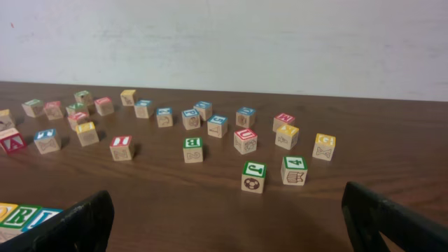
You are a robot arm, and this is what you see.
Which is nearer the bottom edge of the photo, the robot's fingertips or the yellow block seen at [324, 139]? the robot's fingertips
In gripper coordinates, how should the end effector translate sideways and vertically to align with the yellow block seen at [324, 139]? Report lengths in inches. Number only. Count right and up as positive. (+6.6, -4.2)
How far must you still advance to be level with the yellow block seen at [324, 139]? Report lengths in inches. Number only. 10.2
